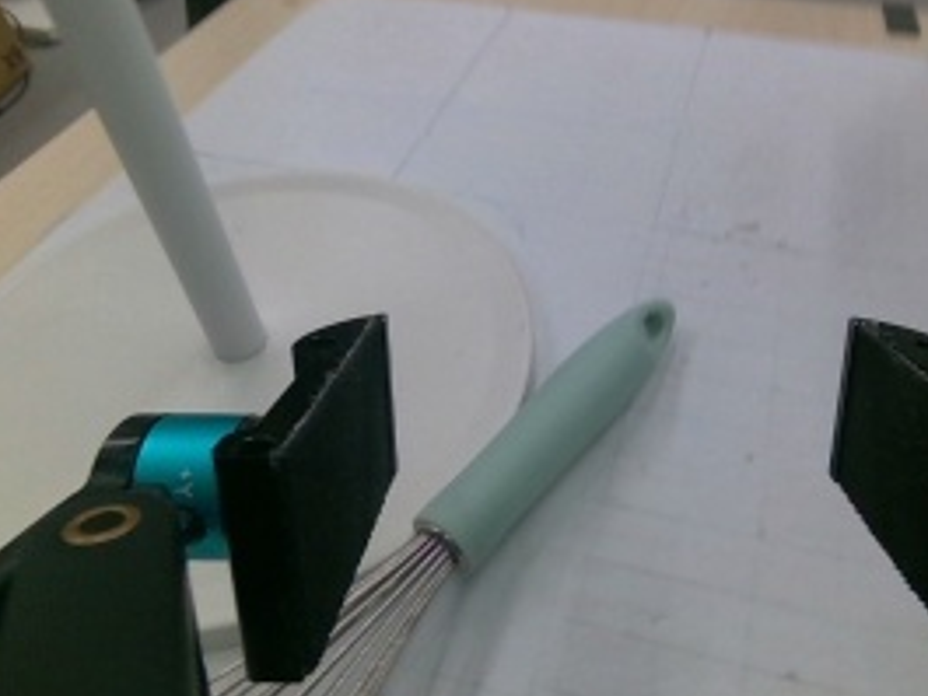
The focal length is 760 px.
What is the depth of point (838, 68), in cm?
42.8
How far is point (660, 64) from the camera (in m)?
0.430
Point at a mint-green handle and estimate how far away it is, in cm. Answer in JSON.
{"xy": [572, 410], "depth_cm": 23.7}
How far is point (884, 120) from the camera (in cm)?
39.2
